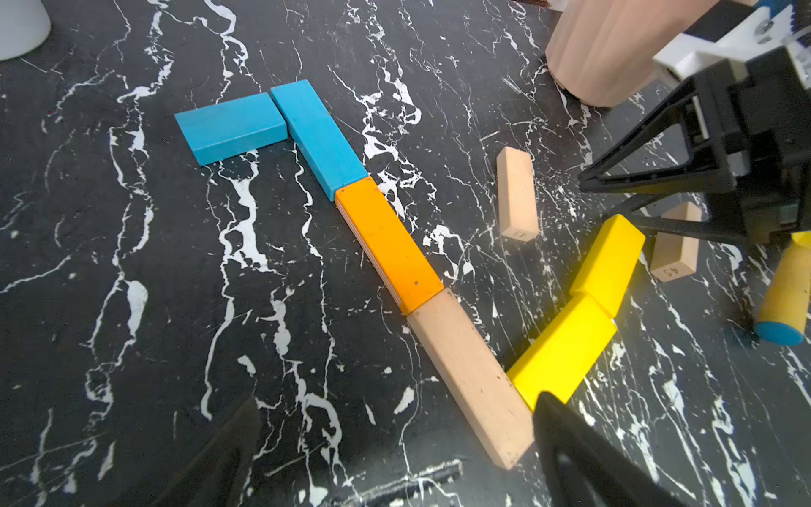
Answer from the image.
how long is the orange plank at pixel x=389, y=245
Give it in inches.
3.4 inches
Quick check: width of the orange plank at pixel x=389, y=245 in inches?
1.2 inches
Looking at this photo, what's the depth of the orange plank at pixel x=389, y=245 in inches?
7.0 inches
